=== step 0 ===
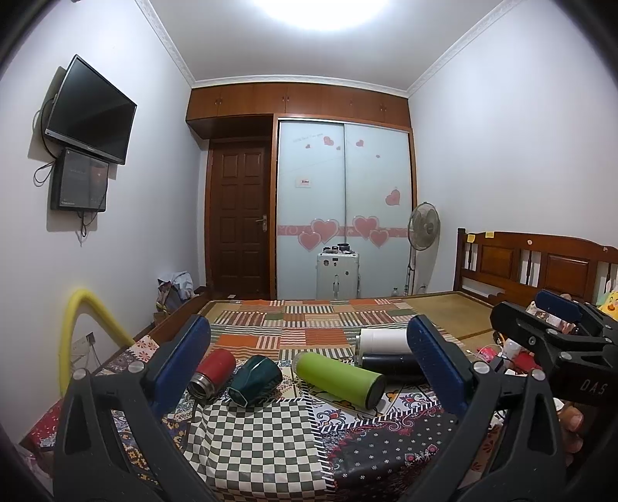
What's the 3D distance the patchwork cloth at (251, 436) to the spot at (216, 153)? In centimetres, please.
320

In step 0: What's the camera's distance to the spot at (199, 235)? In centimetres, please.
286

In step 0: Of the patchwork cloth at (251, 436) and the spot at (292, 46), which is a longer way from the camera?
spot at (292, 46)

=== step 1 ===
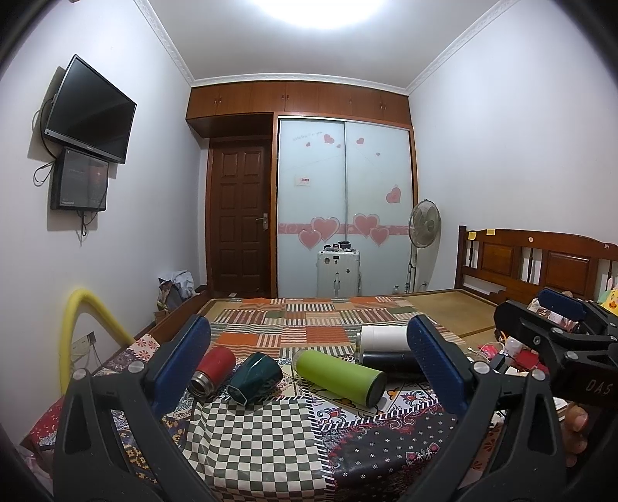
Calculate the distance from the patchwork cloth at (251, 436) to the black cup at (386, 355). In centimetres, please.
27

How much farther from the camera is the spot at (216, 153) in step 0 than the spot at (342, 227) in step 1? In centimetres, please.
40

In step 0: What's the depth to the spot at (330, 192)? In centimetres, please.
238

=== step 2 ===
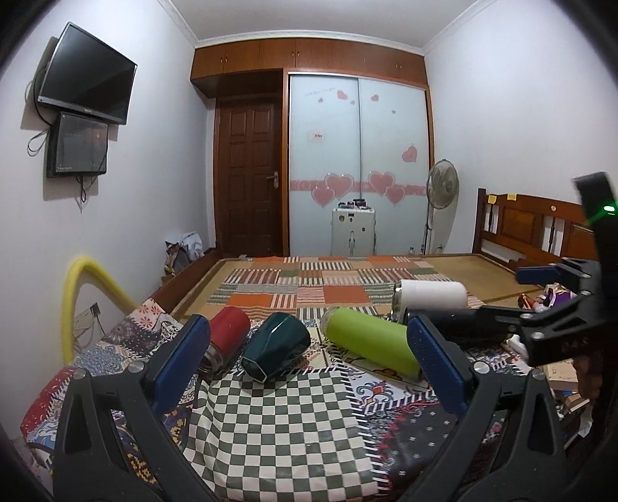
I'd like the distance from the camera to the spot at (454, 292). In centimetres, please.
36

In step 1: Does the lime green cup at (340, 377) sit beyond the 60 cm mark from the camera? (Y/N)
N

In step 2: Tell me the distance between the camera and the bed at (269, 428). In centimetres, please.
20

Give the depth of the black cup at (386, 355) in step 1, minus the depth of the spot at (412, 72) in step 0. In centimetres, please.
-144

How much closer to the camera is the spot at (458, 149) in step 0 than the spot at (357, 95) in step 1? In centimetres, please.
64

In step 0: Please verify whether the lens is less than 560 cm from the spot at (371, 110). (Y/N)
Y

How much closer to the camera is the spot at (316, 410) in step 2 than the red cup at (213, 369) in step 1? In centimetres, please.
13

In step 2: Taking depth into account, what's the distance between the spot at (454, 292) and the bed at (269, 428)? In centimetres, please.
36

